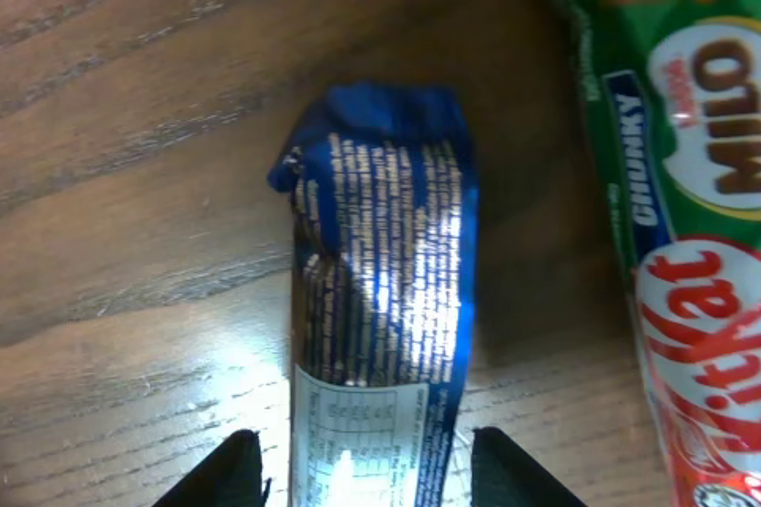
In the wrist camera image, what side-to-side and up-down translation aligns the tool tip with the blue packet at pixel column 374, row 168? Answer in a sentence.
Answer: The end effector points straight at the blue packet at pixel column 374, row 168 after shifting 0.2 cm right and 5.6 cm up.
